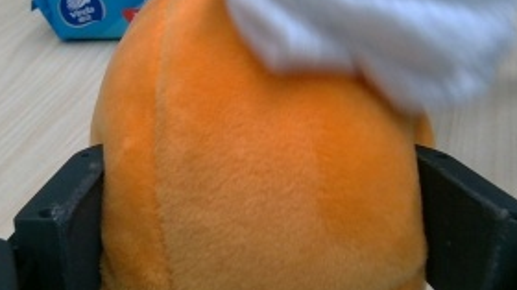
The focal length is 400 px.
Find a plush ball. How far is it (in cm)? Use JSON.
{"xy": [263, 241], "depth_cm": 6.5}
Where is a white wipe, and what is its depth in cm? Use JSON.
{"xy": [399, 19], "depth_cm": 6.8}
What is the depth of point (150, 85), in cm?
7.5
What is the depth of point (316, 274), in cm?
6.5
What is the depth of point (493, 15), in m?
0.070
